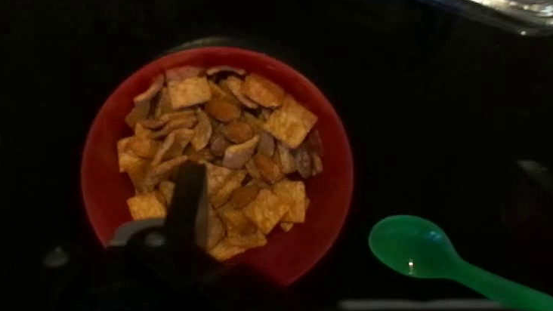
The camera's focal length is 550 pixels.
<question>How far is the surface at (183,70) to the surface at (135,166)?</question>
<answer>Approximately 5.4cm.</answer>
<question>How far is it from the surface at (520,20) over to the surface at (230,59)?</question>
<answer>Approximately 12.3cm.</answer>
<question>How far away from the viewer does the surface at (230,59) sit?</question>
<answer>Approximately 25.2cm.</answer>
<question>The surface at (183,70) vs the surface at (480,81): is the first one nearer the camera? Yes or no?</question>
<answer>Yes.</answer>
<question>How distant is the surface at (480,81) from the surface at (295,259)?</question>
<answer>Approximately 13.6cm.</answer>
